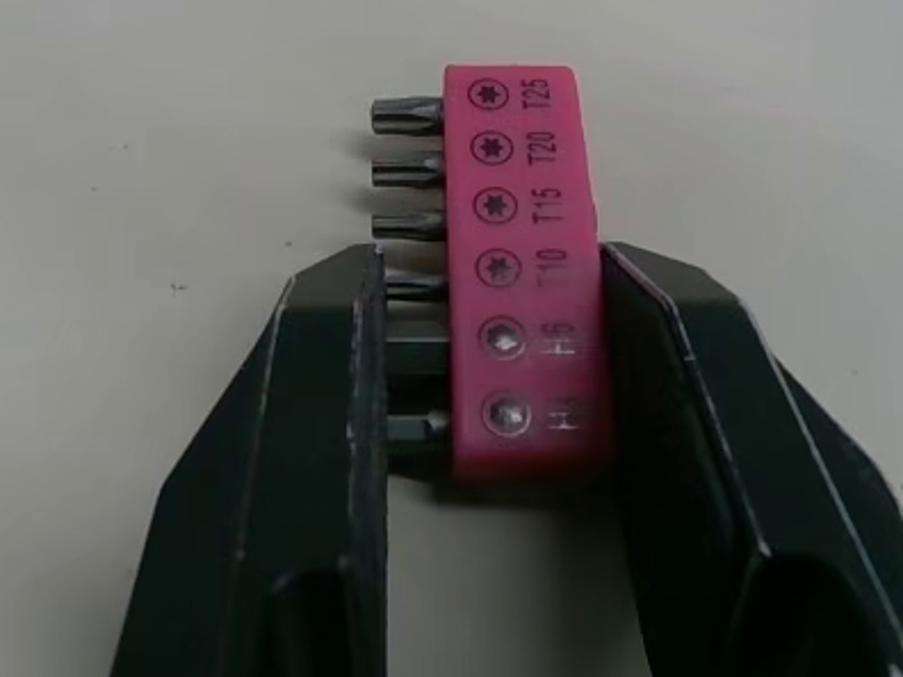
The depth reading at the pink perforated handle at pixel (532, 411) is 8 cm.
